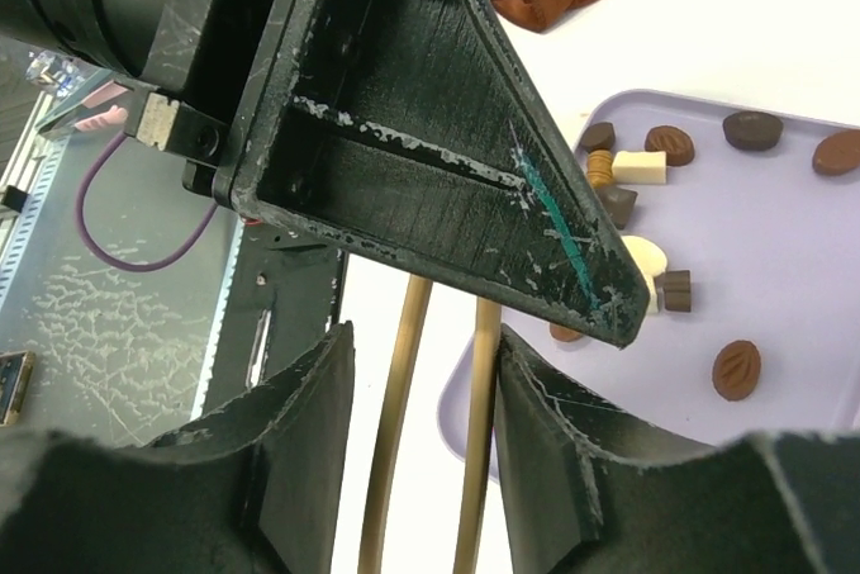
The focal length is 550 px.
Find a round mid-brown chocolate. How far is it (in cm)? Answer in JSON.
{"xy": [735, 371], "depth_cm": 31.5}
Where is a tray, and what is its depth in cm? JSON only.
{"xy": [798, 243], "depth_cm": 34.0}
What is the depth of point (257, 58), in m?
0.105
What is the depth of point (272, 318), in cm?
47.9
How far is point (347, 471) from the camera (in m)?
0.401
